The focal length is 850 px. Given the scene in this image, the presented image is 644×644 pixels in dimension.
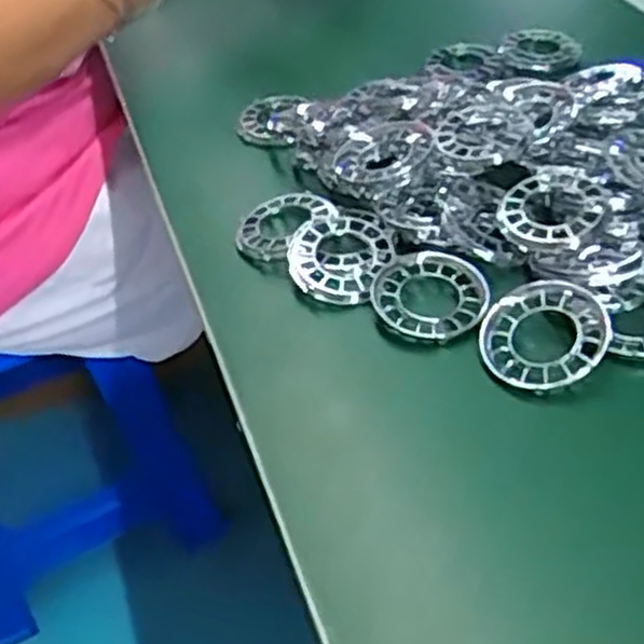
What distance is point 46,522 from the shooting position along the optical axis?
3.910ft

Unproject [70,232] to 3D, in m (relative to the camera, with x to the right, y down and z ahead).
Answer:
(-0.228, -0.080, 0.793)

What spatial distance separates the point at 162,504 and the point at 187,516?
38 mm

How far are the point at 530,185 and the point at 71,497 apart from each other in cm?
92.2

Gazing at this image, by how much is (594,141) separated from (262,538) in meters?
0.816

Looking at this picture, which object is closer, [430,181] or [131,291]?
[430,181]

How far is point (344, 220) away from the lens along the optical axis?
1.546 feet

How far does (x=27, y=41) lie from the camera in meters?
0.558

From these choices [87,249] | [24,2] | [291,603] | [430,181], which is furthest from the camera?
[291,603]

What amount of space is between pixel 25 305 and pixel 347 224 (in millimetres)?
459

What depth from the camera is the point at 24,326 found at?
0.845m

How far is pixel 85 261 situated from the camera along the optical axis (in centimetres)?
79.1

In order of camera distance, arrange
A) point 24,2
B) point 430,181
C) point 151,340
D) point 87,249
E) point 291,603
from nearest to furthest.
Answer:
point 430,181
point 24,2
point 87,249
point 151,340
point 291,603

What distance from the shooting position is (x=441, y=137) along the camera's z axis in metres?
0.508

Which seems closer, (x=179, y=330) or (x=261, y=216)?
(x=261, y=216)

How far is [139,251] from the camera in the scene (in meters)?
0.837

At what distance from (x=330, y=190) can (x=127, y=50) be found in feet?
1.069

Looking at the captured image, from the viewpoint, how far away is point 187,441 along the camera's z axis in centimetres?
118.1

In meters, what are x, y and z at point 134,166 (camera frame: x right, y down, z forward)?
(-0.176, -0.145, 0.824)

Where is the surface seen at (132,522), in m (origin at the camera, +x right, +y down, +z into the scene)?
(-0.267, 0.283, 1.196)

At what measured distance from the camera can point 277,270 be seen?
472mm

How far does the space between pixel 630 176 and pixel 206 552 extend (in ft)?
2.909
